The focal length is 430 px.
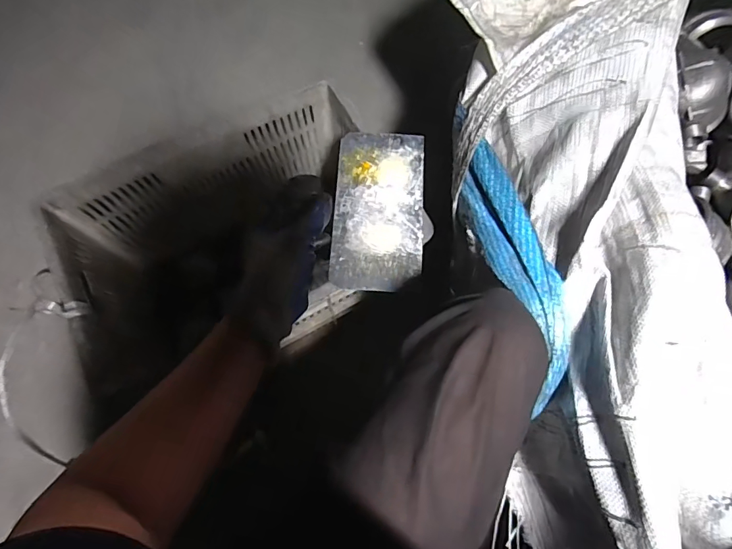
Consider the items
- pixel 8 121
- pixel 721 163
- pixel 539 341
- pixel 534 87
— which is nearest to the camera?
pixel 539 341

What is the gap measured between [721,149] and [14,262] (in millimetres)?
1209

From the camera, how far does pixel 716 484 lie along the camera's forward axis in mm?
307

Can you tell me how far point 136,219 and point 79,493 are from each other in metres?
0.54

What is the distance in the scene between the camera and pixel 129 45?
90.2 centimetres

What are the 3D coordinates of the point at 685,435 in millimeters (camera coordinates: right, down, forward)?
(234, 118, 311)

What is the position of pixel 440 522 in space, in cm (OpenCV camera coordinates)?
(5.7, 18.8, 32.1)

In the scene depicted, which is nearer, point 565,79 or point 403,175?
point 565,79

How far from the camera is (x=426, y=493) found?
1.054 feet

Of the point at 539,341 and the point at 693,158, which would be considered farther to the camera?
the point at 693,158

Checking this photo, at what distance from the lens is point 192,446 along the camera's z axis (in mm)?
308

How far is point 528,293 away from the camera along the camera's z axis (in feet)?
1.20

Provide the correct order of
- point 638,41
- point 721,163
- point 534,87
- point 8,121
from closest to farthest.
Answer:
point 638,41 < point 534,87 < point 721,163 < point 8,121

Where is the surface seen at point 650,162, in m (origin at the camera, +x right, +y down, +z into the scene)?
(0.244, -0.096, 0.364)

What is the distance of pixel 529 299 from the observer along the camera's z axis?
36.3 centimetres

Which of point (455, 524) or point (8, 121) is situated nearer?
point (455, 524)

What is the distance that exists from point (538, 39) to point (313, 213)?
0.955ft

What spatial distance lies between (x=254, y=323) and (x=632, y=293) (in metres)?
0.30

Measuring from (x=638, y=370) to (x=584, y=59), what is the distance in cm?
30.3

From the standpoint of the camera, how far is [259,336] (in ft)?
1.13

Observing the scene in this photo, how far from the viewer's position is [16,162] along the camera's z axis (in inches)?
35.81

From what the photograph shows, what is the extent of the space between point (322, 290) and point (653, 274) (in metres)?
0.35

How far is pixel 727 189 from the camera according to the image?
47.5 cm
